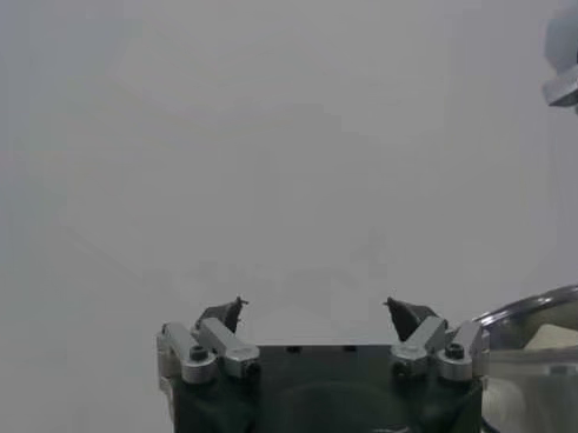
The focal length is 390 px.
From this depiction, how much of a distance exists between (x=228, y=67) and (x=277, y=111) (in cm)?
10.8

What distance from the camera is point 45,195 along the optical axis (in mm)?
591

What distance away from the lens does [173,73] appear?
0.636 meters

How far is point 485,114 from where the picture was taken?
0.691 meters

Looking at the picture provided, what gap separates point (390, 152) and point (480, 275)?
268mm

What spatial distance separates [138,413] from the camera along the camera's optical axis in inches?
22.47

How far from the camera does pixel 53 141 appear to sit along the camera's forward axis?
60.0 cm

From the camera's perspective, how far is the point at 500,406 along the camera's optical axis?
0.954 ft

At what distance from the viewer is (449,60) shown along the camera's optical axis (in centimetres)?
69.3

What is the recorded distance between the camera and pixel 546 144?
2.292 ft

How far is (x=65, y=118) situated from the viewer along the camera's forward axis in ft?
1.986

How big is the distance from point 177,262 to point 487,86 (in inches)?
24.68

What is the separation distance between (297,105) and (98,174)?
0.339 m

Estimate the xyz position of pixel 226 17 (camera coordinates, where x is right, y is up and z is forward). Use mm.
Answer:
(-106, 339, 659)

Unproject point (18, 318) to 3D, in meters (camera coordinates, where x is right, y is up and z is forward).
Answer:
(-0.397, -0.149, 0.568)

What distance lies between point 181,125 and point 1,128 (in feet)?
0.876

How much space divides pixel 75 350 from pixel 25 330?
3.05 inches

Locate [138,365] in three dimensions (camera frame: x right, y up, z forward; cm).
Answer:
(-22.7, -22.4, 58.3)
